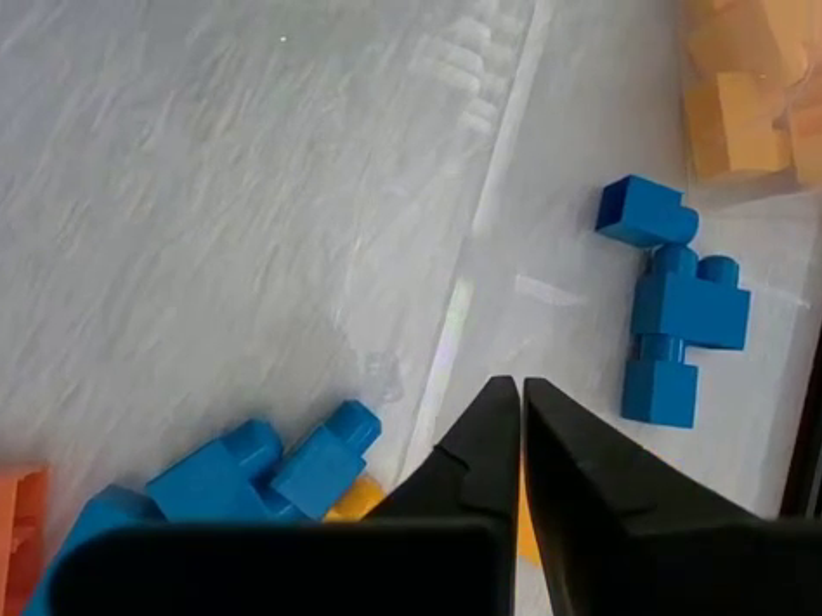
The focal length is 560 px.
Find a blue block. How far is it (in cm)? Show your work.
Position in the image: (645, 219)
Edge pixels: (602, 199), (695, 232)
Size in the image = sqrt((695 - 602)^2 + (232 - 199)^2) = 99 px
Actual size ≈ 6.1 cm
Depth = focal length * actual size / size in the image = 560 * 6.1 / 99 = 34.5 cm
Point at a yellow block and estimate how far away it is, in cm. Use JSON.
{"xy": [361, 495], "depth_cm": 29.2}
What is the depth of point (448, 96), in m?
0.343
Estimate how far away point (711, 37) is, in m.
0.366
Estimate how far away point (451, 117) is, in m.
0.343
